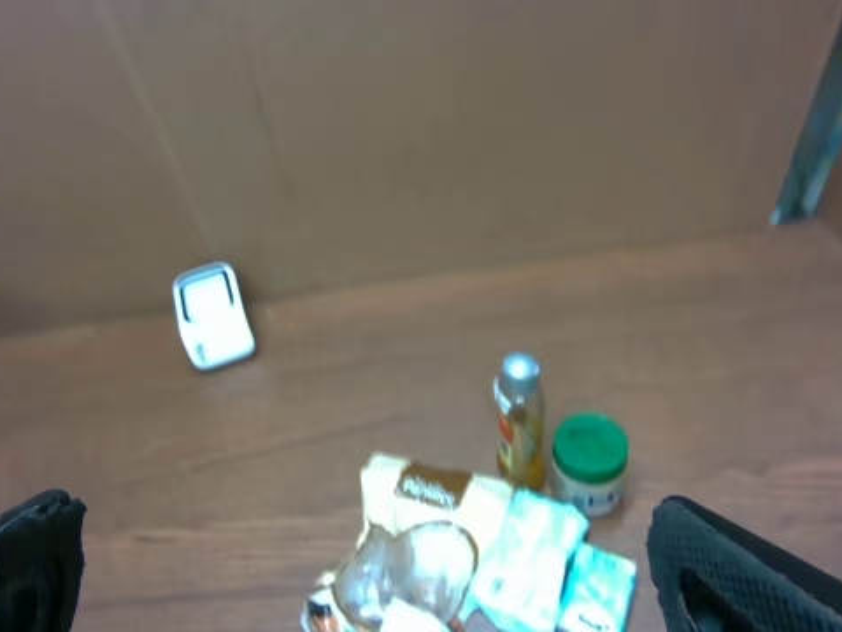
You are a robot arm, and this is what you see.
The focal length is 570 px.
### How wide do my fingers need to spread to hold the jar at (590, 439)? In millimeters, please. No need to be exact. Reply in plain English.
Maybe 61 millimetres.

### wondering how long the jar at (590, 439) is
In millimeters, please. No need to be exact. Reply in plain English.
Roughly 93 millimetres.

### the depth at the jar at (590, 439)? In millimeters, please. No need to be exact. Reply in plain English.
That's 522 millimetres.

